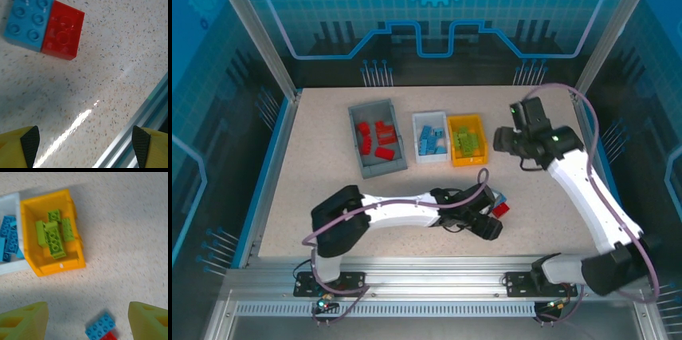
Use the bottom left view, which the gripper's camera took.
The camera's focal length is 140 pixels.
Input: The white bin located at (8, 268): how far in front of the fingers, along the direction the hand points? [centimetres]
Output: 21.7 cm.
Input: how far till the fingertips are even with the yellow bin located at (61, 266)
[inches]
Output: 8.1 in.
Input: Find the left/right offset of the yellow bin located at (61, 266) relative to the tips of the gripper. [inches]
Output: 2.3 in to the left.
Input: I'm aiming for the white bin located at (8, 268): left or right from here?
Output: Left.
